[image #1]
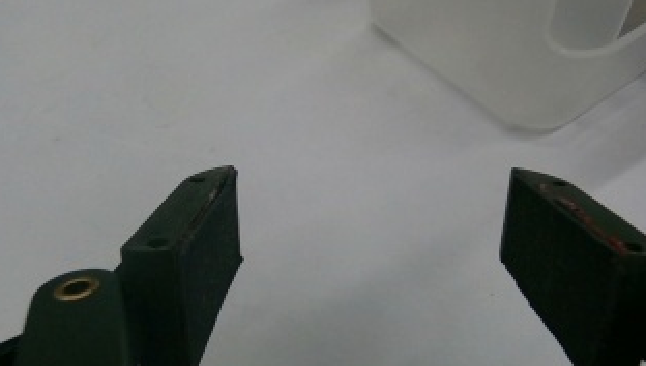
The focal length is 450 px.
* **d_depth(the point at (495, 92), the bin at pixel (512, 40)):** 1.1 inches
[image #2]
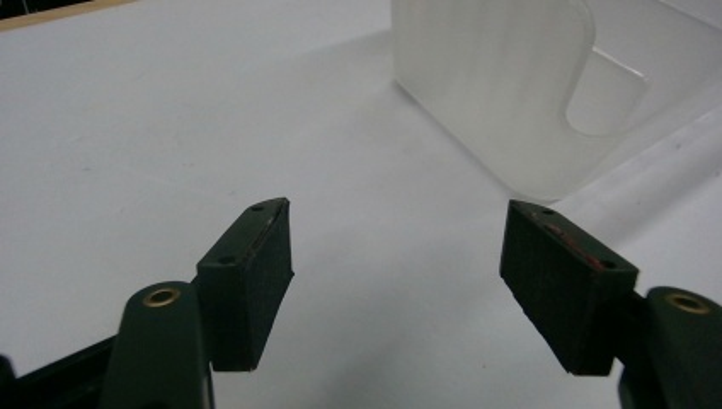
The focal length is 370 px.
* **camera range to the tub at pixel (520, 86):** 5.6 inches
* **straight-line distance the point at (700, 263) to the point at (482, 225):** 3.6 inches
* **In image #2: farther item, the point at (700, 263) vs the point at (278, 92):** The point at (278, 92)
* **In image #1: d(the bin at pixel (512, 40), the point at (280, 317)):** 5.4 inches
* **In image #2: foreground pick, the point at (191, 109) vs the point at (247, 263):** The point at (247, 263)
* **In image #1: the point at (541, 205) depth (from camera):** 3.4 inches
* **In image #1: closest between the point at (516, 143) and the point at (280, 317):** The point at (280, 317)
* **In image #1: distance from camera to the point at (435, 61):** 8.9 inches
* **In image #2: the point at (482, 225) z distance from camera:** 6.7 inches
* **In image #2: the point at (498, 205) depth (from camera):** 6.9 inches
